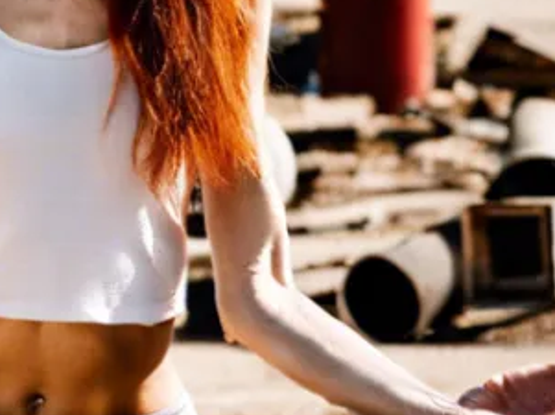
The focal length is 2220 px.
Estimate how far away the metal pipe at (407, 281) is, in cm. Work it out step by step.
Opposite edges: (404, 236), (404, 343)
Real size ≈ 26.2 cm
Size in the image = 343 - 236 = 107 px
Distance from the camera = focal length * real size / size in the image = 2220 * 26.2 / 107 = 543.6 cm
